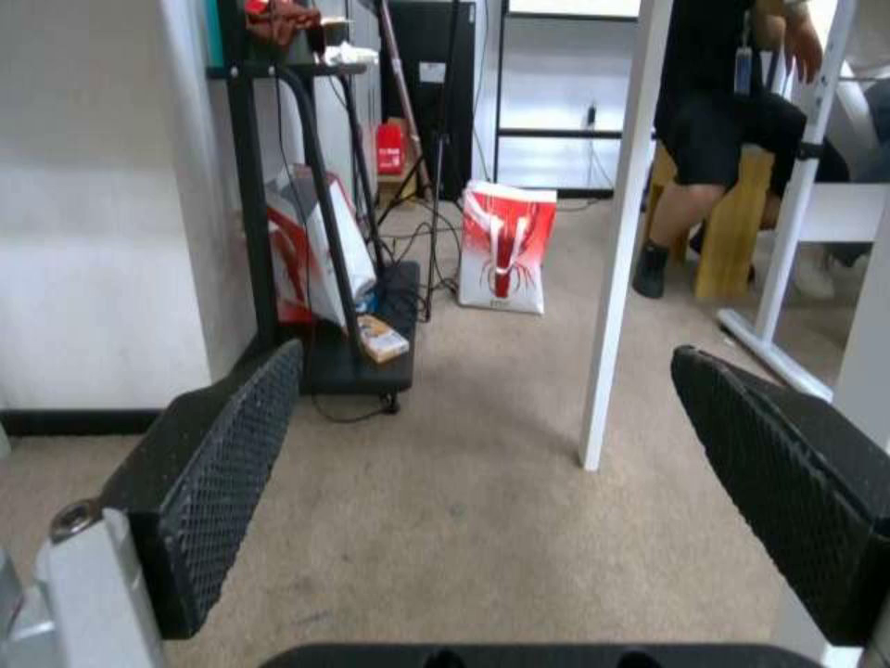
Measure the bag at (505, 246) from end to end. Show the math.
Physical size ≈ 26.8 cm
Edge pixels: (461, 242), (544, 251)
Size in pixels = √((544 - 461)² + (251 - 242)²) = 83 px
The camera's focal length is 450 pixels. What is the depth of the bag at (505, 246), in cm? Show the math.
Depth = focal length × physical size / size in pixels = 450 × 26.8 / 83 = 145.3 cm
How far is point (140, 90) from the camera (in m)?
0.770
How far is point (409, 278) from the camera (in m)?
1.496
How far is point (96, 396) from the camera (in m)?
0.954
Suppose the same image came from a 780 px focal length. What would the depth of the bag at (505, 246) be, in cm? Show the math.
Depth = focal length × physical size / size in pixels = 780 × 26.8 / 83 = 251.9 cm
